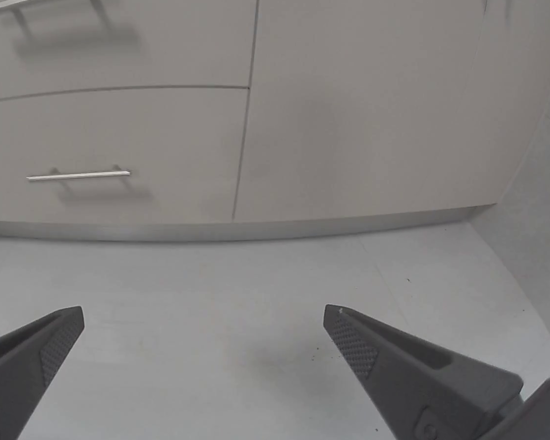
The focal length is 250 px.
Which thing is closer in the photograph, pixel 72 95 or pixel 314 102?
pixel 72 95

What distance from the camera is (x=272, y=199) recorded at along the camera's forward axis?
40.6 centimetres

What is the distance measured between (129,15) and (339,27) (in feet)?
0.776

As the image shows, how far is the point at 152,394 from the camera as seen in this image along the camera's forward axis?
0.975 feet

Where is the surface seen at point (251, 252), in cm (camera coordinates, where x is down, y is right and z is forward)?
(6.8, -4.6, 53.1)

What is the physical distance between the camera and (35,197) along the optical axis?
0.278m

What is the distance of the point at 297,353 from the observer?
0.400 metres

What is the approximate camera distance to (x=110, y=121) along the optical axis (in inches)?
9.69

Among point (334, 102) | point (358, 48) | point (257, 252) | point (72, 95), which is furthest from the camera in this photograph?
point (257, 252)

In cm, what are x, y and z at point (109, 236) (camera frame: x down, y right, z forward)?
(4.3, -32.9, 44.6)

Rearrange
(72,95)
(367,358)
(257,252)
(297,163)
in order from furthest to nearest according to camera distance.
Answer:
(257,252), (297,163), (72,95), (367,358)

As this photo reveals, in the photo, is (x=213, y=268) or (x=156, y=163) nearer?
(x=156, y=163)

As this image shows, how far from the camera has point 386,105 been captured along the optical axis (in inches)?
13.57

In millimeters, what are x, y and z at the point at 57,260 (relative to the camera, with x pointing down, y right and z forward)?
(98, -417, 383)

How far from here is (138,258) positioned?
449 mm

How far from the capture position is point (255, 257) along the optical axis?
52.4 cm

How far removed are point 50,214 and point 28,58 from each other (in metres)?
0.251

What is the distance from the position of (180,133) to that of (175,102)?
4.1cm

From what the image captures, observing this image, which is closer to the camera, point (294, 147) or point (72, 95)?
point (72, 95)

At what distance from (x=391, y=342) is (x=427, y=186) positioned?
51.4cm

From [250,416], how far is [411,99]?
496 millimetres

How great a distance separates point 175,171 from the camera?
324 millimetres

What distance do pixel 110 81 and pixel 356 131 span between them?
333 millimetres
